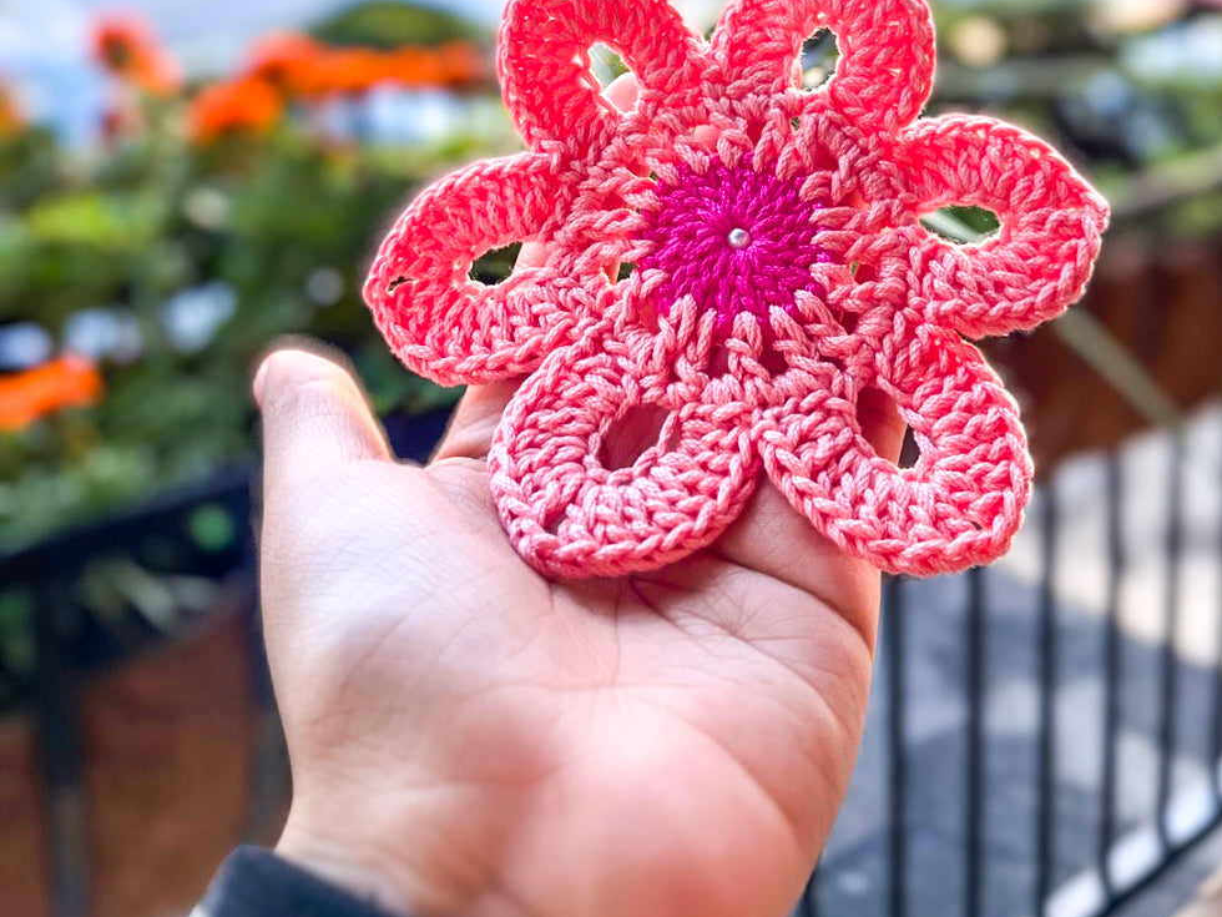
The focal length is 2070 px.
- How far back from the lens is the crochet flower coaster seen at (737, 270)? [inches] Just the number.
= 13.7
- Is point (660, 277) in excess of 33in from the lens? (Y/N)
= N
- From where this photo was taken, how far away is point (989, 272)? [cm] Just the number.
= 33.4
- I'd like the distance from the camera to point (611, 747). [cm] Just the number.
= 31.2
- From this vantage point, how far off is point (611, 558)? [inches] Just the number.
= 13.0
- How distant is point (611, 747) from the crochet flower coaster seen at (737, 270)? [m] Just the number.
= 0.084
